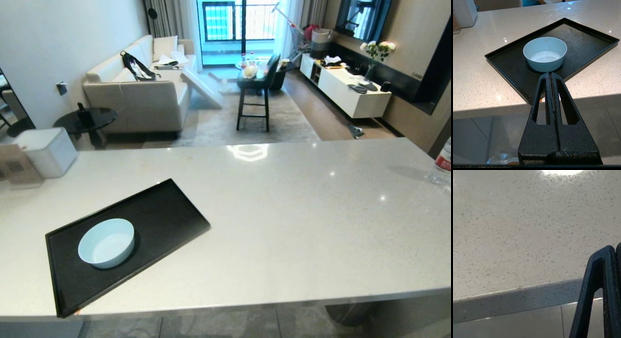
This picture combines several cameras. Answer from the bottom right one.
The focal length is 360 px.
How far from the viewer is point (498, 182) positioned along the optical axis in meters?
0.527

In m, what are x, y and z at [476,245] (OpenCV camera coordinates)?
(-0.070, -0.010, 0.443)

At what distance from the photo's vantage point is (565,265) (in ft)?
1.282

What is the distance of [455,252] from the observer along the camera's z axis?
443 mm

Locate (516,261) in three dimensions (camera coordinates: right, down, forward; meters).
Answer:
(-0.021, 0.010, 0.410)

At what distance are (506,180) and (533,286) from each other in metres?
0.207

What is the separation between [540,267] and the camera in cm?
39.7

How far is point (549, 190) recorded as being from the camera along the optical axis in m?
0.492

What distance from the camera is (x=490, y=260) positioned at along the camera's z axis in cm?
42.0

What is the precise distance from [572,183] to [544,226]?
0.292 ft

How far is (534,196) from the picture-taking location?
1.601 feet

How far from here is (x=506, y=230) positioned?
1.483ft

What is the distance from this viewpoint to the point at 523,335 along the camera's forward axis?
1276mm

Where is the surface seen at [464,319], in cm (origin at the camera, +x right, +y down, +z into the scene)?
(-7.7, 7.3, 40.3)
